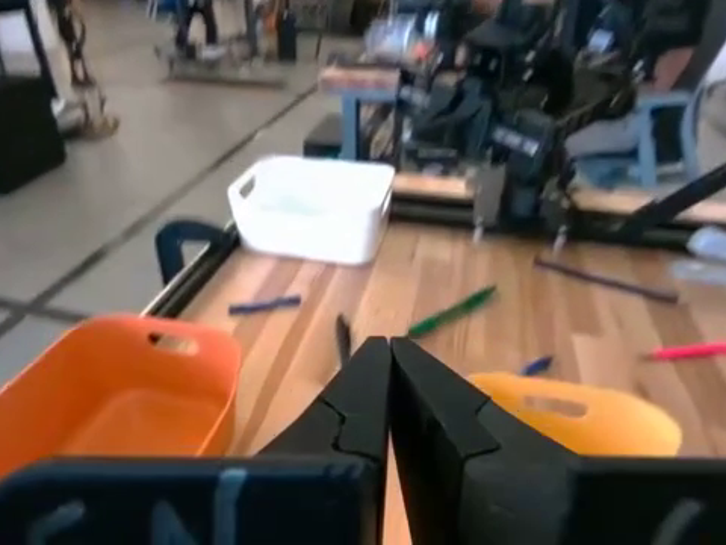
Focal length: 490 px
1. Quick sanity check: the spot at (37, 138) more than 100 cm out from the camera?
yes
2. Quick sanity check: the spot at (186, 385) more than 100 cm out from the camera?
no
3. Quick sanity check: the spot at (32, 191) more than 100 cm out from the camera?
yes
